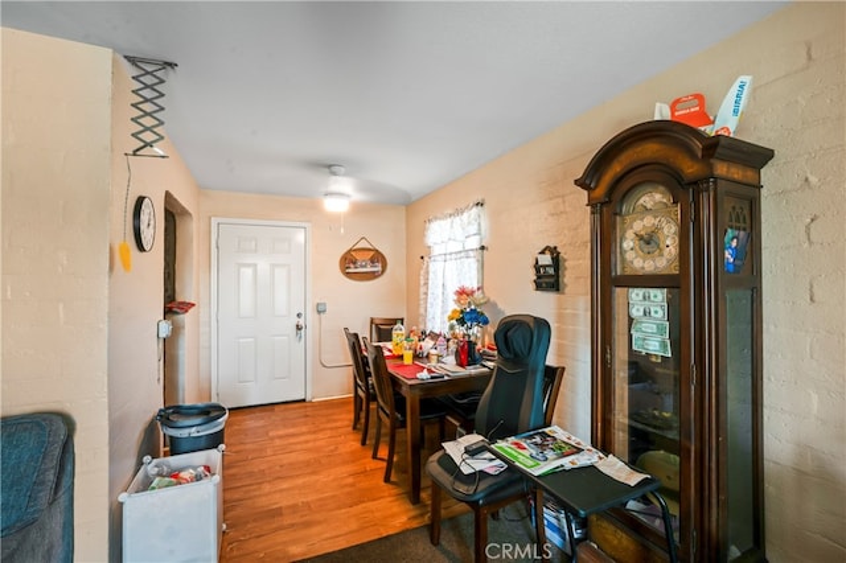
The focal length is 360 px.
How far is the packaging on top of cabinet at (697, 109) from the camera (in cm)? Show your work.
Endpoints: (654, 118), (752, 87)
True size ≈ 39.8 cm
Apparent size = √((752 − 654)² + (118 − 87)²) = 103 px
Distance from the camera = focal length × true size ÷ apparent size = 360 × 39.8 ÷ 103 = 139.1 cm
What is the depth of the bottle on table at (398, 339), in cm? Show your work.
Endpoints: (398, 319), (398, 355)
True size ≈ 31.7 cm
Apparent size = 355 − 319 = 36 px
Distance from the camera = focal length × true size ÷ apparent size = 360 × 31.7 ÷ 36 = 317.0 cm
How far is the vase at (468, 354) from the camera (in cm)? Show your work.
Endpoints: (464, 338), (464, 367)
True size ≈ 21.6 cm
Apparent size = 367 − 338 = 29 px
Distance from the camera = focal length × true size ÷ apparent size = 360 × 21.6 ÷ 29 = 268.1 cm
